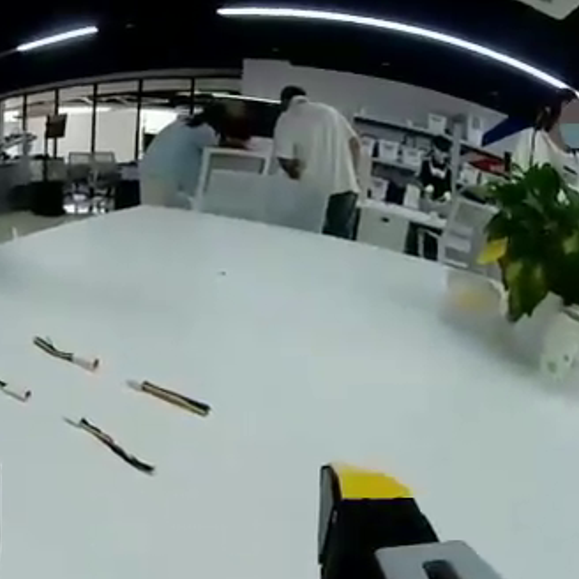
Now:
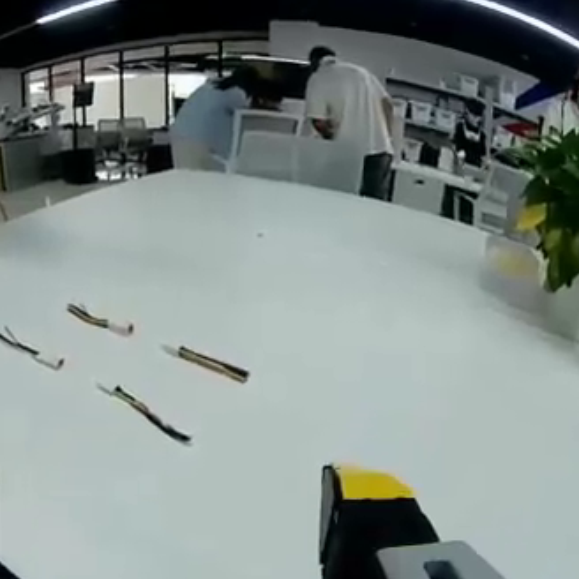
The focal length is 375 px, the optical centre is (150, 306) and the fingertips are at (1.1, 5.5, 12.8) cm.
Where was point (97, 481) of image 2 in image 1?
[64, 509]
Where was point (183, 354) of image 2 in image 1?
[146, 389]
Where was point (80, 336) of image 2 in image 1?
[45, 368]
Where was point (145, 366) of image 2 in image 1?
[109, 399]
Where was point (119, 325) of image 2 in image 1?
[84, 359]
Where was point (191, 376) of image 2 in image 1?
[154, 410]
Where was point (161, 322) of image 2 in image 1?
[125, 356]
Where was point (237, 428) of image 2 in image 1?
[201, 459]
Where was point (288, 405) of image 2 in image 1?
[250, 437]
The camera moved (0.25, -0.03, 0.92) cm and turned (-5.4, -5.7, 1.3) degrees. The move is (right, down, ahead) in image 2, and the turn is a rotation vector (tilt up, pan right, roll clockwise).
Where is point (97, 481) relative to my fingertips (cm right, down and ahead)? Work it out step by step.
Match in image 1: (64, 509)
Lens distortion: too large to triangulate
Depth by eye: about 22.1 cm
Right of the camera: about -3.4 cm
Down from the camera: about 11.3 cm
Offset = (right, down, depth) - fingertips = (-3.4, 11.3, 22.1) - (1.1, 5.5, 12.8) = (-4.5, 5.8, 9.3) cm
Would closing now pinch that exact spot? no
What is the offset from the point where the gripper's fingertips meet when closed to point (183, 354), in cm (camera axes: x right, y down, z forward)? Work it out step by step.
Match in image 1: (146, 389)
Lens distortion: small
Corrected for the turn = (146, 389) rotated by (5.4, 5.7, -1.3) degrees = (185, 352)
Parallax in x = 185 - 183 = 2 px, too small to triangulate
Depth by eye: about 33.9 cm
Right of the camera: about 3.0 cm
Down from the camera: about 4.5 cm
Offset = (right, down, depth) - fingertips = (3.0, 4.5, 33.9) - (1.1, 5.5, 12.8) = (1.9, -1.0, 21.1) cm
Would closing now pinch that exact spot? no
